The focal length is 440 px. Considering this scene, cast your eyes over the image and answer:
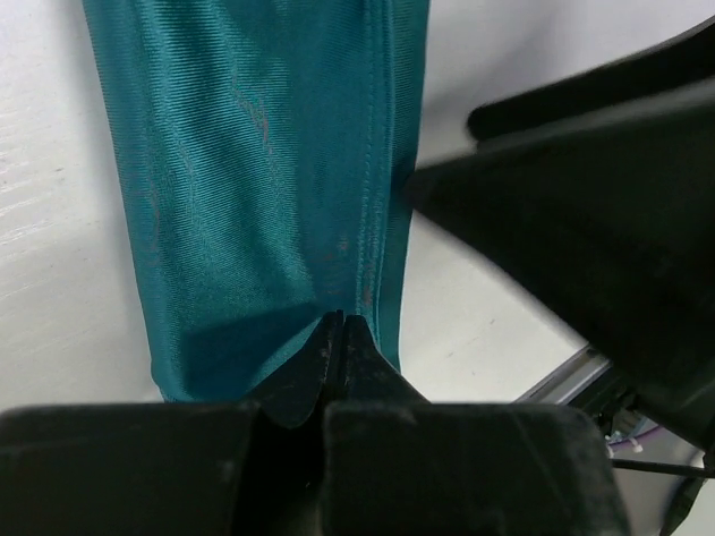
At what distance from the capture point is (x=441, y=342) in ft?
0.717

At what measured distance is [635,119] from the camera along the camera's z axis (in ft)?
0.279

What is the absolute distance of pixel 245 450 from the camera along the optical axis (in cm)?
3.7

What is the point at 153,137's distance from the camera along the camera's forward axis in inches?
4.39

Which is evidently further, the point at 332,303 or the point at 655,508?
the point at 655,508

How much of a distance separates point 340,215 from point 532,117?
80 millimetres

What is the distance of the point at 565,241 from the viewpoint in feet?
0.335

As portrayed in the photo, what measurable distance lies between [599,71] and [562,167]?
76 mm

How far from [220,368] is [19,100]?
92mm

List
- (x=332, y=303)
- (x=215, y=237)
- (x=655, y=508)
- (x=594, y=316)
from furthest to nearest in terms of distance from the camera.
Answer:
(x=655, y=508)
(x=332, y=303)
(x=215, y=237)
(x=594, y=316)

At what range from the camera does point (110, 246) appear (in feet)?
0.401

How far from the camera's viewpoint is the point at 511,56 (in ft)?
0.571

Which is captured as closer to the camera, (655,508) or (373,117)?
(373,117)

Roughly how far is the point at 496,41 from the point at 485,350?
6.01 inches

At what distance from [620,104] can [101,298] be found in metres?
0.175

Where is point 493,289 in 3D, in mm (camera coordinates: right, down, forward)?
(69, 11, 225)

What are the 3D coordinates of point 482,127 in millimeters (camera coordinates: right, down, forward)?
(48, -54, 170)

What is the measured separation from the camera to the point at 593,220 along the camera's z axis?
9.7 cm

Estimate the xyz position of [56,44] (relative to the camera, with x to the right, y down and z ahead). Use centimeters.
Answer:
(-6.8, -5.0, 10.1)

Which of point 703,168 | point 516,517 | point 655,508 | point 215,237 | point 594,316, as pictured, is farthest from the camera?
point 655,508

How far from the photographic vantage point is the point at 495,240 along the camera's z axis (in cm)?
11.0

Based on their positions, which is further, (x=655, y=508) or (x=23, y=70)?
(x=655, y=508)

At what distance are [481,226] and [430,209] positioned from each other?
0.045 feet
